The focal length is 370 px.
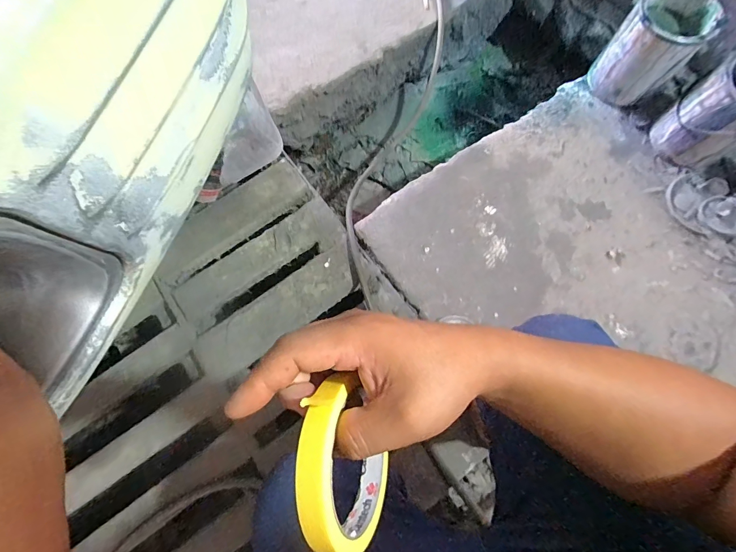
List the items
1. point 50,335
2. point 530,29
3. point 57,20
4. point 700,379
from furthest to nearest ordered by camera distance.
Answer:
point 530,29
point 700,379
point 50,335
point 57,20

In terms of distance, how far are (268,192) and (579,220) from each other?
29.05 inches

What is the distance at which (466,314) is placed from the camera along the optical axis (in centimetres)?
79.9

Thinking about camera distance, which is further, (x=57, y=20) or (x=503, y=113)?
(x=503, y=113)

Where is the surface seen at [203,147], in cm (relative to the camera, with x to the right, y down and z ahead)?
(-10.3, -8.0, 22.5)

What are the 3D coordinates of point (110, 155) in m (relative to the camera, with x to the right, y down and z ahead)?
(-0.114, -0.054, 0.160)

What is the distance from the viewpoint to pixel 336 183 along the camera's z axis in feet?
3.741

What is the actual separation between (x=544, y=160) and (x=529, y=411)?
32.23 inches

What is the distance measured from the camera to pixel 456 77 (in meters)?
1.246

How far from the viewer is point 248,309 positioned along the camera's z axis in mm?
798

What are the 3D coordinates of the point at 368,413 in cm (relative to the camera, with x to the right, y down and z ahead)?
(0.0, 6.9, 18.8)

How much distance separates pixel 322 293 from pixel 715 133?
904 millimetres

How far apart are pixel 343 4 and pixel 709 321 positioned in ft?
4.033

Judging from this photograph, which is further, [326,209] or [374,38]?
[374,38]

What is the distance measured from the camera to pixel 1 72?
0.117m

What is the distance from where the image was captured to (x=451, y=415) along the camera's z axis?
19.6 centimetres

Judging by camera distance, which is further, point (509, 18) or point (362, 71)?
point (509, 18)

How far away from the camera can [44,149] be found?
0.135 metres

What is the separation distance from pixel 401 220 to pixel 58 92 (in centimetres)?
73.4

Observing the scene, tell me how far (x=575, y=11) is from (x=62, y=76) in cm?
136.5

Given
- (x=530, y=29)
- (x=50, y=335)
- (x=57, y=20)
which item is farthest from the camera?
(x=530, y=29)

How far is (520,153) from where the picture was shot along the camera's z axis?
2.943ft

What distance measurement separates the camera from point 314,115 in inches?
40.37
